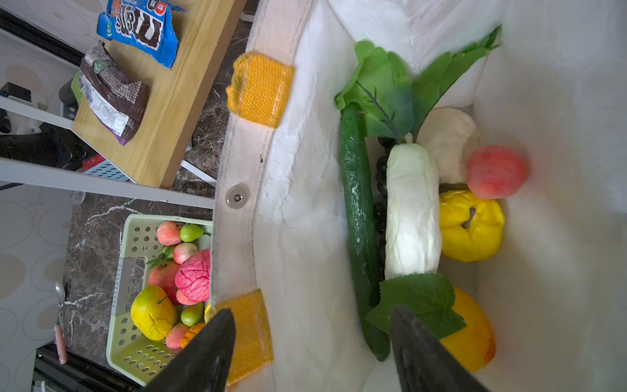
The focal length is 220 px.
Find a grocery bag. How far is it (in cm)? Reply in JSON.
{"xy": [571, 225], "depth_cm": 13.3}
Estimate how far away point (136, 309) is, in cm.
30.5
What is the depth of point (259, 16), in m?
0.13
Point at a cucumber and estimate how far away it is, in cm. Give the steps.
Location: (353, 155)
Edge pixels: (347, 105), (376, 358)
Size in the image = √((376 - 347)² + (358 - 105)²) = 255 px
Actual size ≈ 22.5 cm
Distance = focal length · actual size / size in the image = 220 · 22.5 / 255 = 19.4 cm
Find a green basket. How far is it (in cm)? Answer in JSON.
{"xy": [138, 357], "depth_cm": 33.1}
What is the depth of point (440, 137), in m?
0.20
